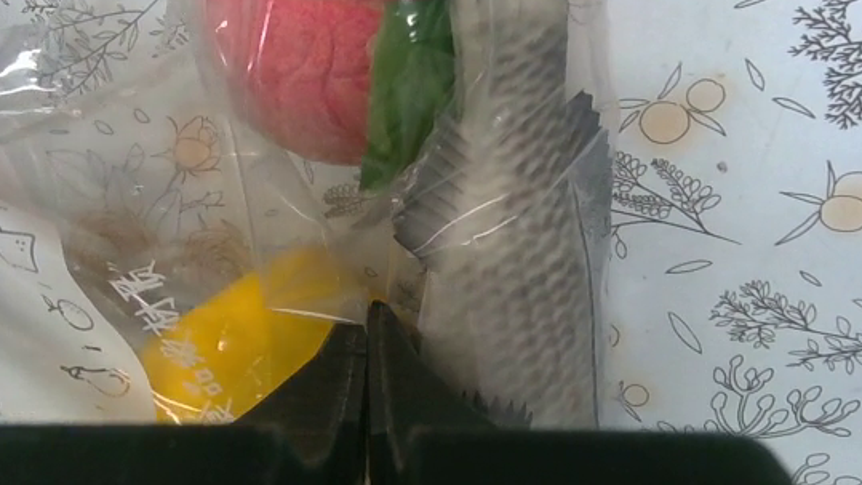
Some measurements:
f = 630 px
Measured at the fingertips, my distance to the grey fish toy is 4.3 cm.
